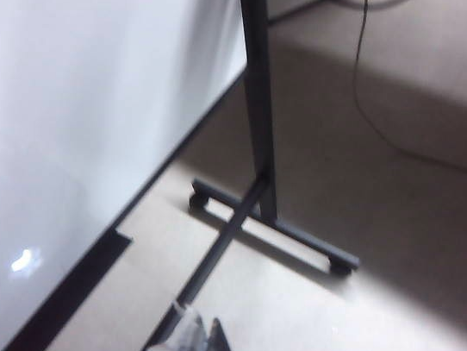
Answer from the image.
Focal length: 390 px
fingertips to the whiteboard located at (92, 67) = 11.9 inches
